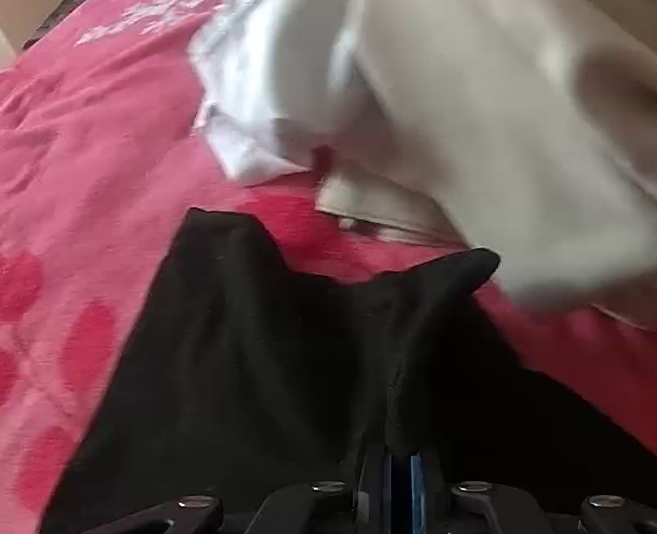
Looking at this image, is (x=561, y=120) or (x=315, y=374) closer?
(x=561, y=120)

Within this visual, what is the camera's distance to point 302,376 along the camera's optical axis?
212 millimetres

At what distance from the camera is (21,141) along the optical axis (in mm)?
438

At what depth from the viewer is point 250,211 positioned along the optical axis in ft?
1.069

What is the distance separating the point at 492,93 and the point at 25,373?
276 mm

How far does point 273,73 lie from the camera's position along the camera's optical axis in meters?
0.240

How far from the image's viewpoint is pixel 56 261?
34.8 cm

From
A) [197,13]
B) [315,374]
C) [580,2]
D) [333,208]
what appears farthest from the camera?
[197,13]

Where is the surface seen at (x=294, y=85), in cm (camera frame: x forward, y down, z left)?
(23.8, -7.3, 1.5)

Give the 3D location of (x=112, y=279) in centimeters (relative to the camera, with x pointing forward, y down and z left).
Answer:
(32.5, 0.5, 12.1)

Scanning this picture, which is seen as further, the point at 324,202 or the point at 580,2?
the point at 324,202

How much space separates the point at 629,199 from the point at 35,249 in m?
0.341

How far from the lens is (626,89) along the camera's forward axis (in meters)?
0.145

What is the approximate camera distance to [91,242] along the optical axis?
349 millimetres

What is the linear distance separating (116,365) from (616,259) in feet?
0.722

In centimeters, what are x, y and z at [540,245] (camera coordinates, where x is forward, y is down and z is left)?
(20.6, -0.8, -7.4)

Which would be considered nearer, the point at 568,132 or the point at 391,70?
the point at 568,132

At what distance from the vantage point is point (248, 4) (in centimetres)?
25.5

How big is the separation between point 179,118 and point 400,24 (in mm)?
232

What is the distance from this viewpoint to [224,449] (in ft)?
0.684

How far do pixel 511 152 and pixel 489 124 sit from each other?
0.012m

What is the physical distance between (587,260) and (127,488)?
18.9 centimetres

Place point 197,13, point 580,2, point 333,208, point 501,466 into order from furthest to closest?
point 197,13 > point 333,208 > point 501,466 > point 580,2
